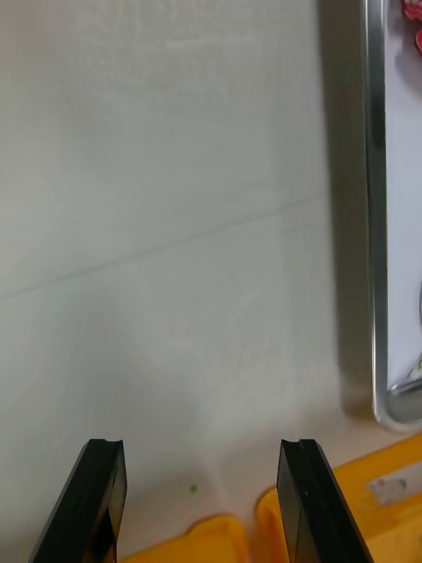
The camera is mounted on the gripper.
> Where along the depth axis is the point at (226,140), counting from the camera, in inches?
From the lens, the point at (226,140) is about 7.4 inches away.
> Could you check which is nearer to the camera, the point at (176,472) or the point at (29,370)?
When the point at (176,472) and the point at (29,370) are compared by distance to the camera, the closer is the point at (29,370).
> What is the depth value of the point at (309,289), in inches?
From the lens, the point at (309,289) is about 9.1 inches away.
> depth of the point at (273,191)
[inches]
In this image, the depth of the point at (273,191) is roughly 8.0 inches.
